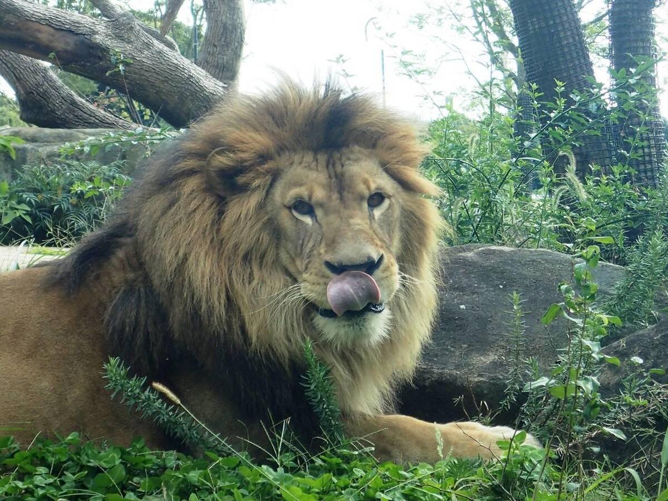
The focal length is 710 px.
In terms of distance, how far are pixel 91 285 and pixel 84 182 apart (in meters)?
5.21

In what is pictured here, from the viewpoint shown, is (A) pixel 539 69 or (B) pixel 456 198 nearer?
(B) pixel 456 198

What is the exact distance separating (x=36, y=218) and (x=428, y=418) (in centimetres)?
595

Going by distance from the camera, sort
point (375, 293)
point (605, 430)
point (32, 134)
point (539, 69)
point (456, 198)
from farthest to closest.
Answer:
point (32, 134) → point (539, 69) → point (456, 198) → point (375, 293) → point (605, 430)

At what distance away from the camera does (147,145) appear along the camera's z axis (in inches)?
264

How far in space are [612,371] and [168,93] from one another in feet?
22.8

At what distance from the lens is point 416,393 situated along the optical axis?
4.30 m

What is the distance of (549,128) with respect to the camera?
5.84 m

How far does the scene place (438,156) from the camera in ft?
19.6

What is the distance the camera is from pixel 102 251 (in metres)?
3.45

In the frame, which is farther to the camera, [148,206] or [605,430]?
[148,206]

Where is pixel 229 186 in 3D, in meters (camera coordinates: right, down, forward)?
(-0.50, -0.31, 3.39)

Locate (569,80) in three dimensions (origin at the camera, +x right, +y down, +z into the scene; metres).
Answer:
(2.47, -1.78, 7.46)

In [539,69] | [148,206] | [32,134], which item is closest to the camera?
[148,206]

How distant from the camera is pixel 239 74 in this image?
12.1m

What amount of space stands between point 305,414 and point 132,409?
2.54ft

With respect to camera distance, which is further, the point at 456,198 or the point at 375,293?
the point at 456,198

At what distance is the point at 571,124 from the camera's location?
19.1ft

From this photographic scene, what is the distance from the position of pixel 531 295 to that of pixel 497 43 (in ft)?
9.09

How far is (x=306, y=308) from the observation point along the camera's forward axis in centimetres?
324

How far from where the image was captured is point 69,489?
2.40 metres

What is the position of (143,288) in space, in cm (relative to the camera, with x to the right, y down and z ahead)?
(-89, 18, 332)

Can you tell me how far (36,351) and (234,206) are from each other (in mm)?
1106
